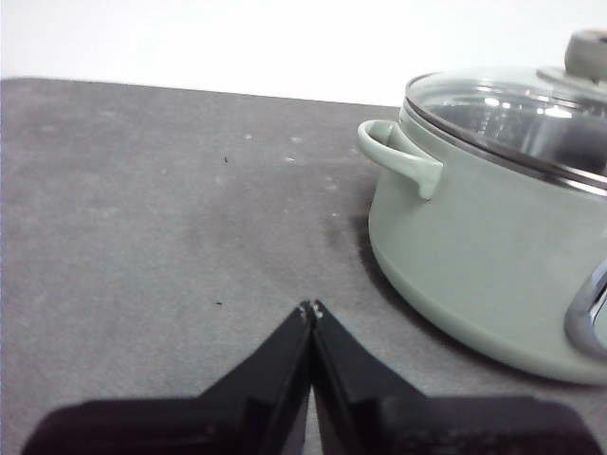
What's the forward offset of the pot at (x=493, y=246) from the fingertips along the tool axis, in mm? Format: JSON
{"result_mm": 107}
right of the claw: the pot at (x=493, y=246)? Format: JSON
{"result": true}
